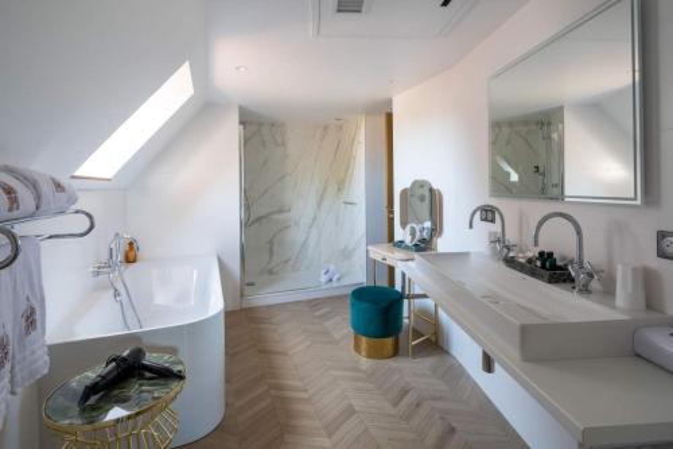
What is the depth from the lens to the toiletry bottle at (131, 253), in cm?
360.2
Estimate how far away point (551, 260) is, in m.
1.65
